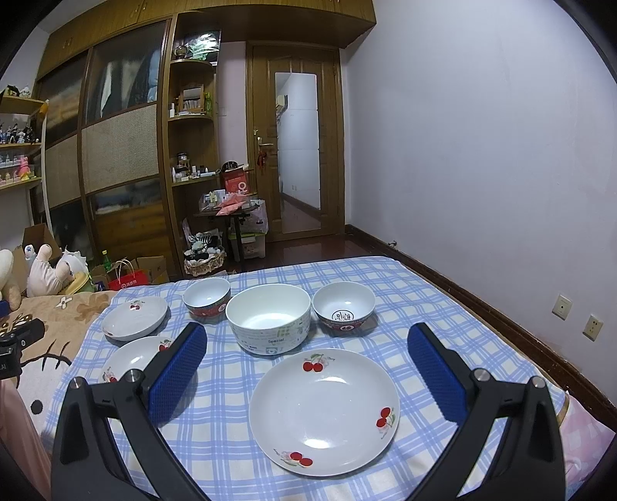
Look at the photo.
Input: For this image, determine the depth of point (128, 152). (Unit: inches)
Output: About 42.9 inches.
Input: When you look at this photo, can you tell me which of the two, point (131, 328) or point (302, 152), is positioned farther away from the camera that took it?
Output: Point (302, 152).
Input: Depth to point (247, 330), please. (Unit: inches)
Output: About 13.0 inches.
Input: Estimate depth: point (426, 208). (Unit: inches)
Output: About 52.8 inches.
Input: Given point (230, 165) and point (477, 362), return the one closer to the camera.
Output: Point (477, 362).
